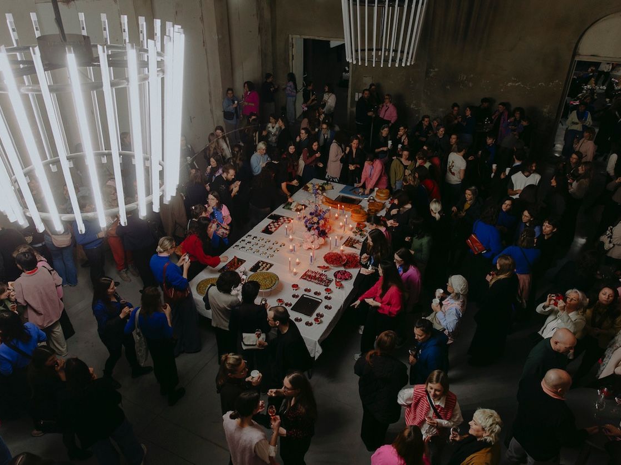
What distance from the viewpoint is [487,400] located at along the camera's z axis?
209 inches

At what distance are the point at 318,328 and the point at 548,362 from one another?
2.41 m

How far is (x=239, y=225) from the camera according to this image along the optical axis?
8.51 metres

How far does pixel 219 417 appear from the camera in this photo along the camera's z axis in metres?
5.05

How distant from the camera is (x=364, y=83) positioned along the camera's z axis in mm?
12414

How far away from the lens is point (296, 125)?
1365 centimetres

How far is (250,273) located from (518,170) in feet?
17.0

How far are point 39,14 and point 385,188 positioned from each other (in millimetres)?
7021

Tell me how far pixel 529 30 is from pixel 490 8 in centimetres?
105

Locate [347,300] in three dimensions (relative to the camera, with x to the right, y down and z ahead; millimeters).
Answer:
(490, 890, 5751)

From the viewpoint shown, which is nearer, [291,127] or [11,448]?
[11,448]

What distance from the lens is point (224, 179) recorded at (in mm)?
7602

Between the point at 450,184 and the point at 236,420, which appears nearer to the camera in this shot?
the point at 236,420

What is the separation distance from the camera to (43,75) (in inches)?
54.8

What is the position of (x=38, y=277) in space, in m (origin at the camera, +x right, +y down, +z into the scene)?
(-3.18, 0.52, 5.14)

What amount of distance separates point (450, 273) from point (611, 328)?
8.95ft

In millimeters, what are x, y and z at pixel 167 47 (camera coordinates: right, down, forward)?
(-566, -734, 1734)

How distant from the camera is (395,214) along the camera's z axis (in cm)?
659

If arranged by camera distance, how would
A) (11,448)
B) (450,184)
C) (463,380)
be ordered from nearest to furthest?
(11,448) → (463,380) → (450,184)

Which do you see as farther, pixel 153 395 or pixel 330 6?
pixel 330 6

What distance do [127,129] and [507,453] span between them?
32.8ft

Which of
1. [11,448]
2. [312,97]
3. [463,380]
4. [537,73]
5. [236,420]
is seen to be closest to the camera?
[236,420]

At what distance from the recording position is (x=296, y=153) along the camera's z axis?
9283 millimetres
